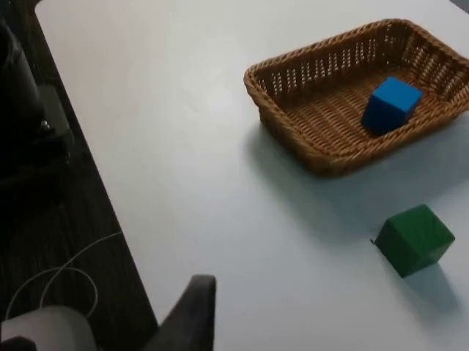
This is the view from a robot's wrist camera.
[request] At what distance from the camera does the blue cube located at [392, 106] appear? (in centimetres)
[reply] Roughly 55.4 centimetres.
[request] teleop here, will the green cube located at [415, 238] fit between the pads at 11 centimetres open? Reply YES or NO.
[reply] YES.
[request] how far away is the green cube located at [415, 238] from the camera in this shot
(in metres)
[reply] Roughly 0.449 metres.
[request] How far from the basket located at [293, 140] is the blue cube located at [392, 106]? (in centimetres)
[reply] Roughly 14.1 centimetres.
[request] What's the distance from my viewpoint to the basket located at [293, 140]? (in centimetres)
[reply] Roughly 51.4 centimetres.
